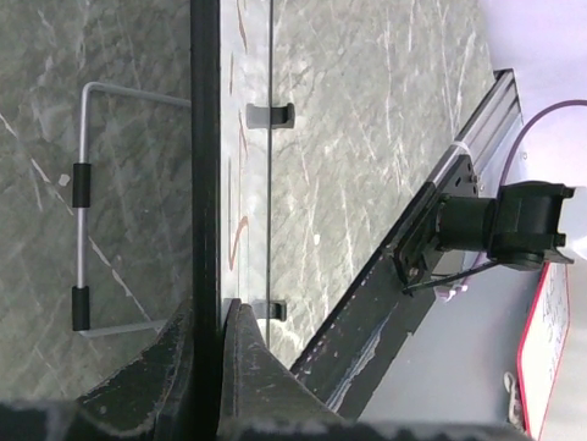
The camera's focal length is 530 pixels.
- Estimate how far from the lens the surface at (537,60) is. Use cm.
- 77.5 cm.
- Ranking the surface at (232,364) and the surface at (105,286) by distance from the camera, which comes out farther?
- The surface at (105,286).
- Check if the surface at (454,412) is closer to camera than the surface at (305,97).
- Nope.
